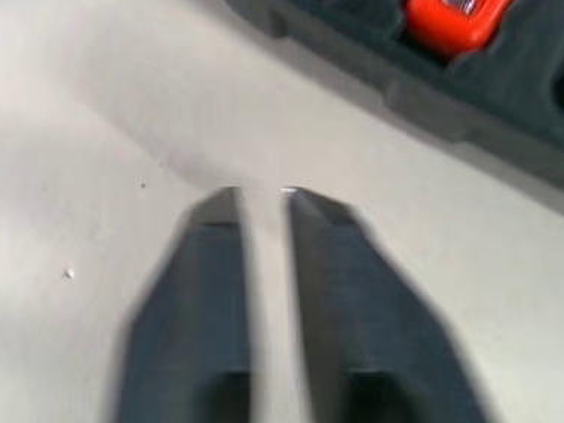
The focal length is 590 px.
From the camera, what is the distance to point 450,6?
119 millimetres

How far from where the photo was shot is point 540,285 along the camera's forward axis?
0.124 metres

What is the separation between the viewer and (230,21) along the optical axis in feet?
0.449

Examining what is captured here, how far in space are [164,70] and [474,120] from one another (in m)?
0.068

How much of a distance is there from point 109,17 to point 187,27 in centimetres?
2.0

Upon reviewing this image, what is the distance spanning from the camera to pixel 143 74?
0.134 m

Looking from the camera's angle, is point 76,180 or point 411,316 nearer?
point 411,316

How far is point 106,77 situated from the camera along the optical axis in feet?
0.440

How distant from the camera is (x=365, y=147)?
0.431 ft

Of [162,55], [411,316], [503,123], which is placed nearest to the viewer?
[411,316]

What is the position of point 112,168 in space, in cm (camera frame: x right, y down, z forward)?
(-3.8, -1.0, 12.9)

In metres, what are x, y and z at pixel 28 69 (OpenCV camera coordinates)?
(-0.061, -0.034, 0.134)

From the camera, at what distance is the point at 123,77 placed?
13.4cm

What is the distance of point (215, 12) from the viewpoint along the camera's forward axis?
13.7 centimetres

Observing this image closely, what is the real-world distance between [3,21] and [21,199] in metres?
0.047

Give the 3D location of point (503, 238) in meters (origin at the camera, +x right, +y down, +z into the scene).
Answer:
(0.045, 0.005, 0.127)

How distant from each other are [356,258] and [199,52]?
0.252 ft

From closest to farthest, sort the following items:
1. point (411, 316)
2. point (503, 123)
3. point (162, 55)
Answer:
point (411, 316)
point (503, 123)
point (162, 55)

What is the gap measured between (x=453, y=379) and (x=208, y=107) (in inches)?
3.37

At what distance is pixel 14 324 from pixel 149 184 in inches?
1.63

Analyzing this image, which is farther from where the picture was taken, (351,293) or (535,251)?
(535,251)

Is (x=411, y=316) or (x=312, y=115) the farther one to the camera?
(x=312, y=115)

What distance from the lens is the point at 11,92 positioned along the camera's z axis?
13.3 cm
